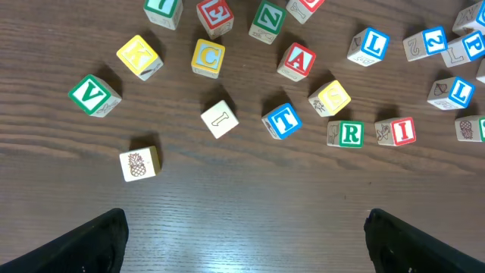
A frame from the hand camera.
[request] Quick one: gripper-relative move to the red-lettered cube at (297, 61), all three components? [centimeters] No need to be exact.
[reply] right by 6, then up by 3, then forward by 21
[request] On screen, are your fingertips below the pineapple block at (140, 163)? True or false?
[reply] True.
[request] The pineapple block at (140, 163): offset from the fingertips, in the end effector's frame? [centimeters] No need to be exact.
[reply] left by 10, then down by 6, then forward by 14
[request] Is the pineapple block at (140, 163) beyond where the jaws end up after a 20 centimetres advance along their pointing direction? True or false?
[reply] False.
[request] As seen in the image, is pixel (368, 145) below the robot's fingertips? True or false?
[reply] False.
